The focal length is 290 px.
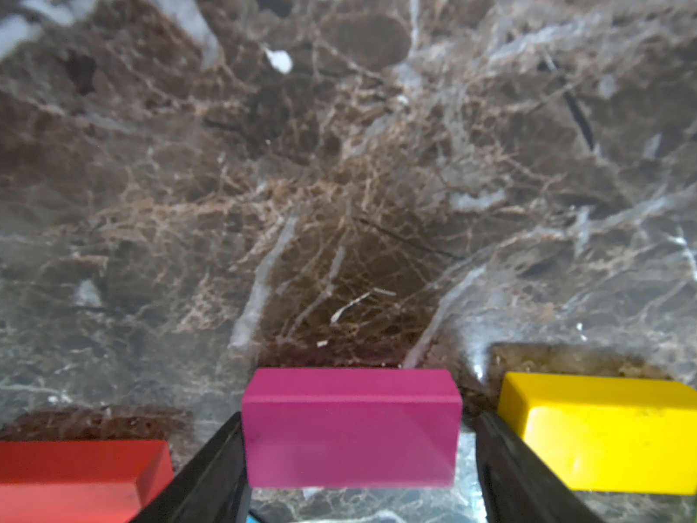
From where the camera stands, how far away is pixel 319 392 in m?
0.08

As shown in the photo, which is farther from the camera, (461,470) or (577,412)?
(461,470)

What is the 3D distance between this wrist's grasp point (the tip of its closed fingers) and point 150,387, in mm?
69

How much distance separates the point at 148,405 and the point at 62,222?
0.189 feet

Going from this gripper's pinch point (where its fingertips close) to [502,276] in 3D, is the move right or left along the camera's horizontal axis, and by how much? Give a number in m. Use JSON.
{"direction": "right", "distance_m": 0.040}

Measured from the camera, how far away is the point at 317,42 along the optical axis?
73mm

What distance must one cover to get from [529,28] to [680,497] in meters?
0.16

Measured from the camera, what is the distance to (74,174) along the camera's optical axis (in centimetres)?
8.2

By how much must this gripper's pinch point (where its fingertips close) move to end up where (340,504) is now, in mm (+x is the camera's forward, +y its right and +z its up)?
(10, -8, -32)

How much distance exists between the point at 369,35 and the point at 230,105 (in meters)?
0.04

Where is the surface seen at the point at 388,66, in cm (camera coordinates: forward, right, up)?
(7.3, 1.0, 4.6)

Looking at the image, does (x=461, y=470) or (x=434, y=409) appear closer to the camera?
(x=434, y=409)

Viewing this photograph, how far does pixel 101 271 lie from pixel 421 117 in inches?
3.91

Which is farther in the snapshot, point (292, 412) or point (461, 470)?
point (461, 470)

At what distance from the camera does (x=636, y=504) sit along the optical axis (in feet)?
0.34

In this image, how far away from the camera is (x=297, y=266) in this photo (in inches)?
3.39

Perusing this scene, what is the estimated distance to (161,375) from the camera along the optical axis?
0.10m

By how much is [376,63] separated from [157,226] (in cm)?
7.2

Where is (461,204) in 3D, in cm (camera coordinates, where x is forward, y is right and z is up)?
(8.0, 3.2, 1.5)

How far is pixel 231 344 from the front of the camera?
0.09 meters

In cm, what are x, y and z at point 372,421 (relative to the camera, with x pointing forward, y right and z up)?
(7.9, 0.7, -4.0)

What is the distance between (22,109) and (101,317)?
5.5 cm

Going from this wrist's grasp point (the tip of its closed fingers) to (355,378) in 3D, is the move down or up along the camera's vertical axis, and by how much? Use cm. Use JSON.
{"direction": "up", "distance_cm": 1.9}

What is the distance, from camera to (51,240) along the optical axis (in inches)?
3.42

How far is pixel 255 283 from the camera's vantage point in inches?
3.45
